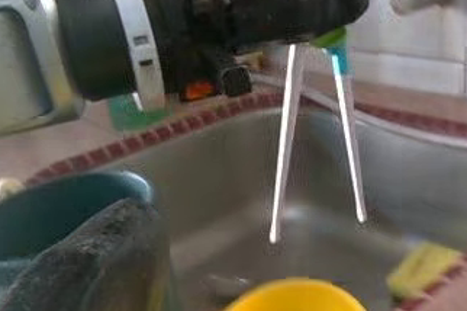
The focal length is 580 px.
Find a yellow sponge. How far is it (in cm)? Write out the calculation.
Position in the image: (430, 260)
Endpoints: (394, 296), (444, 245)
Apparent size = sqrt((444 - 394)**2 + (296 - 245)**2) = 71 px
Actual size ~ 7.4 cm
Distance = focal length * actual size / apparent size = 580 * 7.4 / 71 = 60.5 cm
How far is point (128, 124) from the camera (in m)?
0.658
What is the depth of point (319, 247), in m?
0.684
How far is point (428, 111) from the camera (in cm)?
59.9
